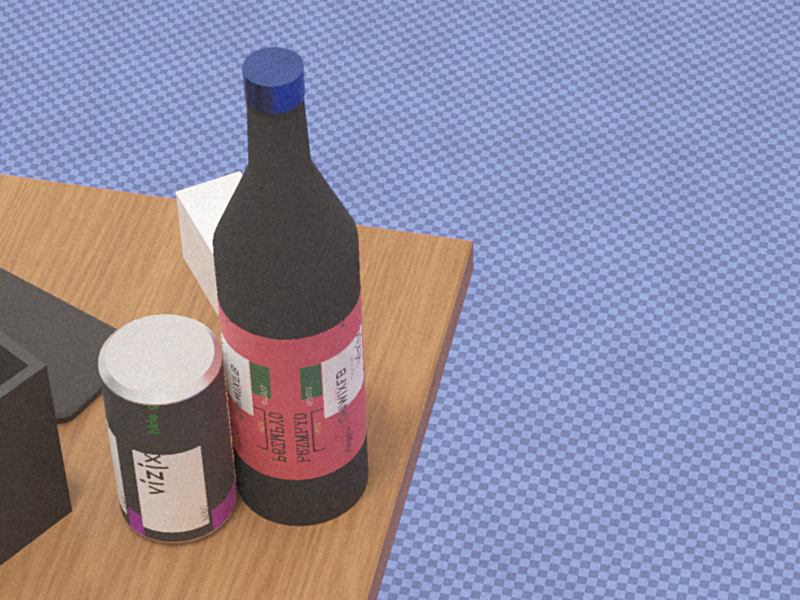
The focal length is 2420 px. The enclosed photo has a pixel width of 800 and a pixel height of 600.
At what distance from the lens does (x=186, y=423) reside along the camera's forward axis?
4.191ft

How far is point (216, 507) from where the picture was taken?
133.7cm

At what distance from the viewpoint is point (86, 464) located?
139.0 centimetres

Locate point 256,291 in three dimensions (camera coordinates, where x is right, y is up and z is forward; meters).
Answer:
(-0.073, 0.004, 1.227)

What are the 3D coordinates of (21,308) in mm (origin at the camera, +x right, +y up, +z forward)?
(-230, -5, 1470)

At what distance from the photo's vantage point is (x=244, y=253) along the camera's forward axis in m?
1.22

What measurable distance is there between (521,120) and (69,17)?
0.57m

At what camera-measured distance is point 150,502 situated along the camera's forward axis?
4.332 feet

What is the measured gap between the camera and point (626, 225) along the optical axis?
2625mm

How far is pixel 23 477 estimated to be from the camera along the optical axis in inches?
51.75

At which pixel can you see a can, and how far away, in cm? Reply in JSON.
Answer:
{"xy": [168, 427], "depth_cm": 127.5}

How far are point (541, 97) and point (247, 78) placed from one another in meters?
1.64

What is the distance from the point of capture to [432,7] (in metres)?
2.90

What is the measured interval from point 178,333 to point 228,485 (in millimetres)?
100

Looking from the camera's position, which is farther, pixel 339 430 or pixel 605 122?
pixel 605 122

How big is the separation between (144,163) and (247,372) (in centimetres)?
146.3

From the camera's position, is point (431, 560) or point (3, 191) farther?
point (431, 560)

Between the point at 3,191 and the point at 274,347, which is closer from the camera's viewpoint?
the point at 274,347
